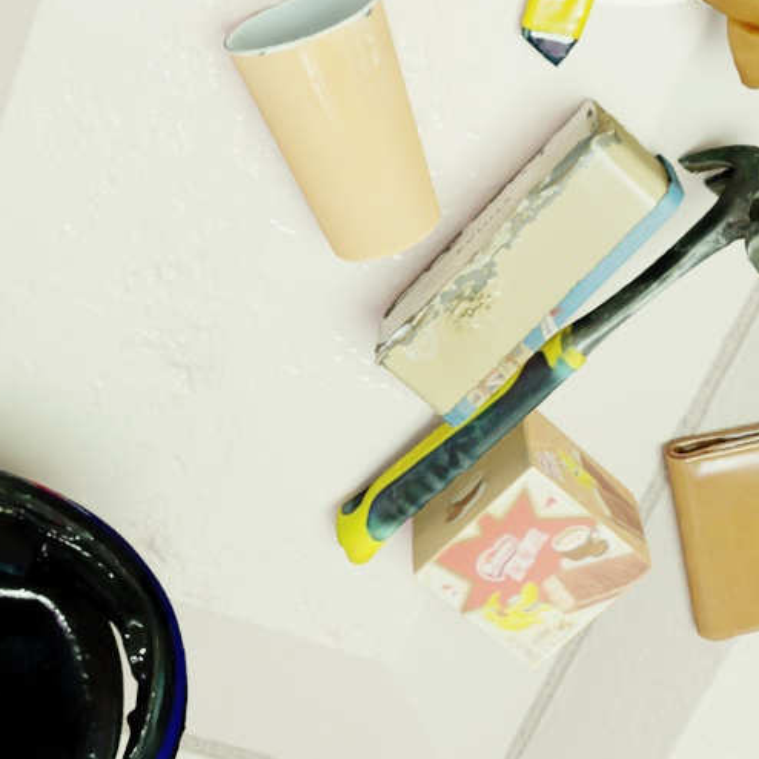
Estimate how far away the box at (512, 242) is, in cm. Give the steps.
Endpoints: (642, 145), (408, 389)
Physical size: about 17.1 cm
Apparent size = sqrt((642 - 408)^2 + (389 - 145)^2) = 338 px
Focal length: about 1410 px
Distance = focal length * physical size / apparent size = 1410 * 17.1 / 338 = 71.3 cm
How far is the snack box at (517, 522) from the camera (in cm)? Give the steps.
Endpoints: (453, 609), (609, 471)
Physical size: about 11.5 cm
Apparent size = sqrt((609 - 453)^2 + (609 - 471)^2) = 208 px
Distance = focal length * physical size / apparent size = 1410 * 11.5 / 208 = 78.0 cm
